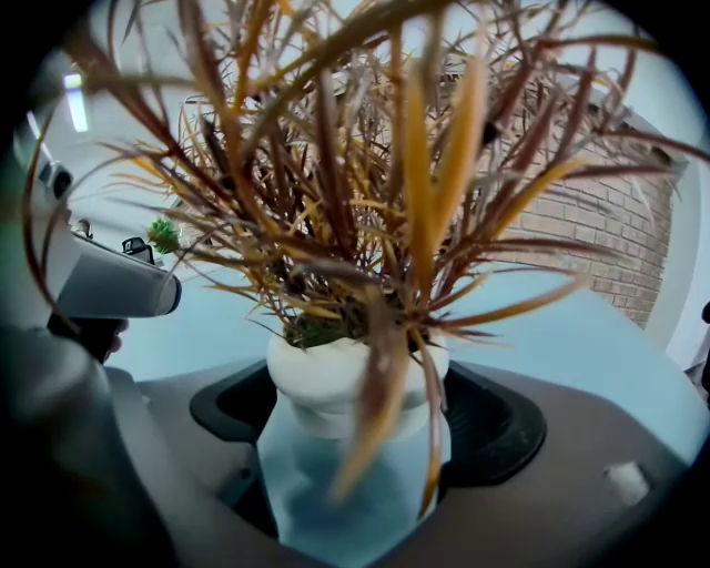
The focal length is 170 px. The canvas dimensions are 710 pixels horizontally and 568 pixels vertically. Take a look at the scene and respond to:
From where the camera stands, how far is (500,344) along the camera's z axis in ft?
0.492

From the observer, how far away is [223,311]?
26.0cm

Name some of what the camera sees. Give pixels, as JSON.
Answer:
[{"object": "small white pot", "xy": [353, 383]}]

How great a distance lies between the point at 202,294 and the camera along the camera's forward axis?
1.076 ft

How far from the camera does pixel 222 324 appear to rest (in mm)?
224

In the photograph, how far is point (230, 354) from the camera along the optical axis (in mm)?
168

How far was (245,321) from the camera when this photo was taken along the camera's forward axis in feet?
0.755

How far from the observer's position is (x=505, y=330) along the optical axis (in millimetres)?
173
